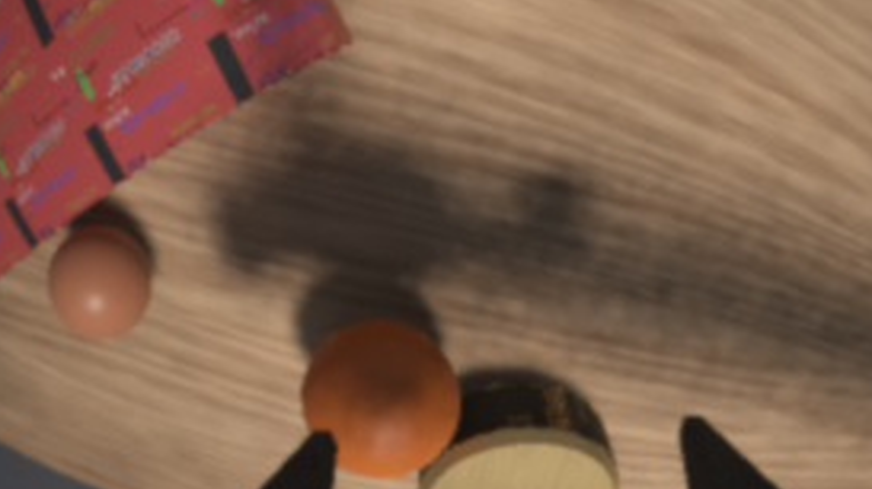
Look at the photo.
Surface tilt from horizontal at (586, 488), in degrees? 0
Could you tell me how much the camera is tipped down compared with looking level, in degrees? 65
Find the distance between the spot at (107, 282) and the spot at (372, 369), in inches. 4
